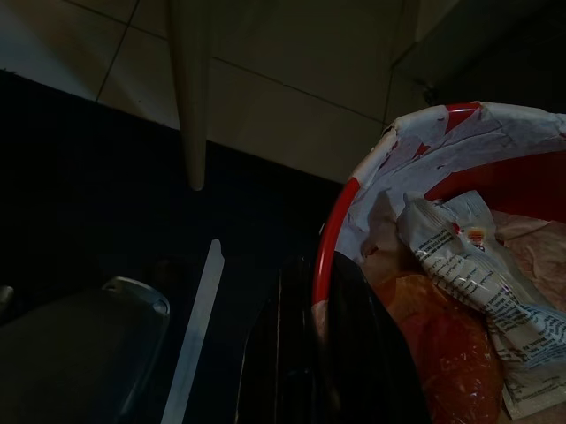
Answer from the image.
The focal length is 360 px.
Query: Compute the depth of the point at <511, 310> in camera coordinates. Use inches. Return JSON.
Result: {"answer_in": 5.2}
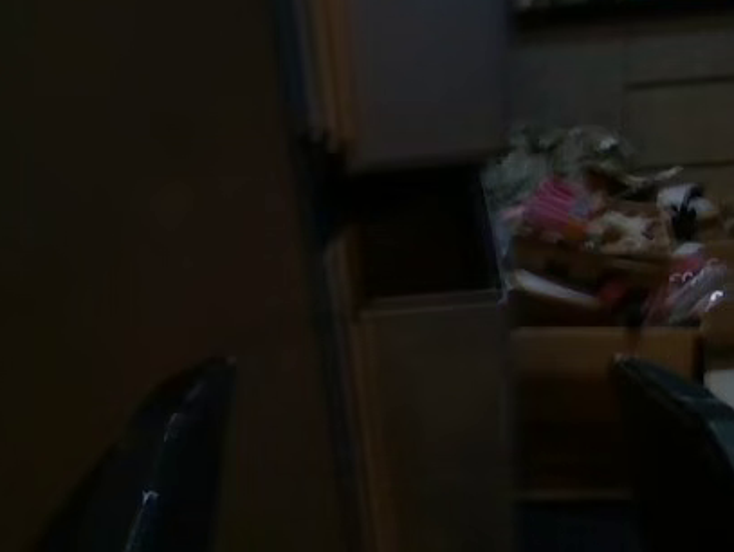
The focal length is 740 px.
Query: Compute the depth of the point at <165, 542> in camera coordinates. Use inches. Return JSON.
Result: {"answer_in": 2.9}
